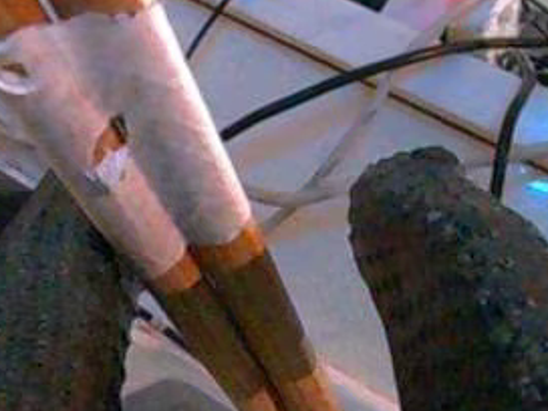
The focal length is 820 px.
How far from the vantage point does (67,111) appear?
2.47 inches

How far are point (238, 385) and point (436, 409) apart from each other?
1.38 inches

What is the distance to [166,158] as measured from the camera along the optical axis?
71 millimetres

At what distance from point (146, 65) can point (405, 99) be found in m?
0.438

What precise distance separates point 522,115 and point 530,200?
0.163ft

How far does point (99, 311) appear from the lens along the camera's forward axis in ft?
0.238

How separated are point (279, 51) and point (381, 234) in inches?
16.72

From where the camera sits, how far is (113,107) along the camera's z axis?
65 millimetres

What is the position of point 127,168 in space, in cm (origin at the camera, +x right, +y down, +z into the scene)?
(-1.3, -0.3, 7.1)

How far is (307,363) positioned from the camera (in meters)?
0.107

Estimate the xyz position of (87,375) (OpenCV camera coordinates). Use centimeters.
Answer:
(-1.5, 1.4, 6.7)

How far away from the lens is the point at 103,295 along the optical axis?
0.075 m

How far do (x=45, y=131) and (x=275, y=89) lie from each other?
0.449 metres

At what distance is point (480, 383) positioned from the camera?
0.072 meters

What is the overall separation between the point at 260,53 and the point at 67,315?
455 mm

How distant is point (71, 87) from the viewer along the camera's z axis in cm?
6.2

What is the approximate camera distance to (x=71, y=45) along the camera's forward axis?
2.38 inches

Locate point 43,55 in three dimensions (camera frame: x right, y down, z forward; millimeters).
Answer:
(-18, -11, 60)
